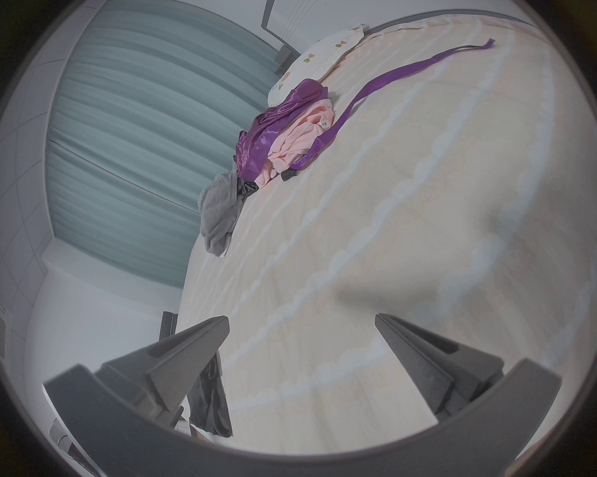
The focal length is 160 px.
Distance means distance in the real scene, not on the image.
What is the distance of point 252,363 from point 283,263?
14.2 cm

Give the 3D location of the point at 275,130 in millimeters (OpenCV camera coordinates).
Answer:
(-42, -204, 266)

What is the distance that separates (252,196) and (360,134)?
32.3cm

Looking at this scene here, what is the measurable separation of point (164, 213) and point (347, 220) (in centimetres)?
200.8

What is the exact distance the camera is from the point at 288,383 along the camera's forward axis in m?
0.13

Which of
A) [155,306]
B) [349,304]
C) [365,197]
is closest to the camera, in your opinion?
[349,304]

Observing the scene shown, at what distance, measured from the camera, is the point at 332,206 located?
172 mm

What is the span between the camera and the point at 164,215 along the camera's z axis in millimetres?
1453

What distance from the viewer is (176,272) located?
81.06 inches

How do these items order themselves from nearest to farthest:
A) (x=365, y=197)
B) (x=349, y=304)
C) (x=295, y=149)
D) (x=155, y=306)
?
(x=349, y=304) → (x=365, y=197) → (x=295, y=149) → (x=155, y=306)

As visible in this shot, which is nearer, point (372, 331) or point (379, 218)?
point (372, 331)

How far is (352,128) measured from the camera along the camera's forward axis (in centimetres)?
19.1

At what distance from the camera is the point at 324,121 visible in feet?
0.74

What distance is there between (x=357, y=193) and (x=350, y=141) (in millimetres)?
90

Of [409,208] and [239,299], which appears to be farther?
[239,299]

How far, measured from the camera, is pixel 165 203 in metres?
1.38

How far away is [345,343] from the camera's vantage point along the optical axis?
10.7 cm

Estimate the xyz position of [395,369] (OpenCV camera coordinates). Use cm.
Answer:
(6.1, 8.2, 7.4)

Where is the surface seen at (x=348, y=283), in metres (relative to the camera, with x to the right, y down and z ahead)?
(0.041, 0.036, 0.127)

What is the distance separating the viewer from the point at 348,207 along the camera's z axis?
156 mm

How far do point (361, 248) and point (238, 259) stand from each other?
0.899 feet

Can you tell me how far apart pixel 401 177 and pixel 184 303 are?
1.18 m
